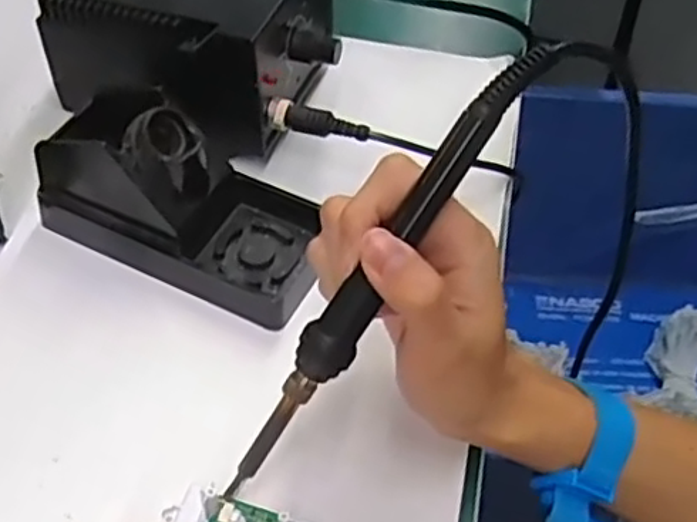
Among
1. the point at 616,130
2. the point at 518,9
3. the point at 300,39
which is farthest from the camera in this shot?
the point at 616,130

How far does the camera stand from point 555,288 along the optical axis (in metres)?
0.99

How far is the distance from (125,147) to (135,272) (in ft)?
0.24

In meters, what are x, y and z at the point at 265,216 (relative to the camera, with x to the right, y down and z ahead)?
(-0.047, -0.025, 0.443)

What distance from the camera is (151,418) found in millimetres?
372

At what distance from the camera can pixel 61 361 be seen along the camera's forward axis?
396mm

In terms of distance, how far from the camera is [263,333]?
0.40 metres

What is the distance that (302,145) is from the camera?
0.48 m

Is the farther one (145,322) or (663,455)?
(145,322)

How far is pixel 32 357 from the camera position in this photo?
39.7 cm

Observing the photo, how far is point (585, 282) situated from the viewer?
0.98 metres

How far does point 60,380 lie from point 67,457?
47 mm

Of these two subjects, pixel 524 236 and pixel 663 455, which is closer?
pixel 663 455

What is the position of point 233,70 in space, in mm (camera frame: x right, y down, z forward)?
(-62, -103, 430)

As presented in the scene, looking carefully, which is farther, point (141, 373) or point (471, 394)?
point (141, 373)

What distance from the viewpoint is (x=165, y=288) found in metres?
0.41

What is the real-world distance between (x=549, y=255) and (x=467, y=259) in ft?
2.22

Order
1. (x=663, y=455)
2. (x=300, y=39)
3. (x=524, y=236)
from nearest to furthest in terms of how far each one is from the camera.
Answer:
(x=663, y=455) < (x=300, y=39) < (x=524, y=236)

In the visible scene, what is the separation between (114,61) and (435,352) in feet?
0.88

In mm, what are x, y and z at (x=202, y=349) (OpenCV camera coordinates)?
(-73, 44, 395)

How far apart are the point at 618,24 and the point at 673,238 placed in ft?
3.13

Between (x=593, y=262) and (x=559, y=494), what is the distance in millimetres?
638

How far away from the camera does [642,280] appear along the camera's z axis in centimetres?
98.4
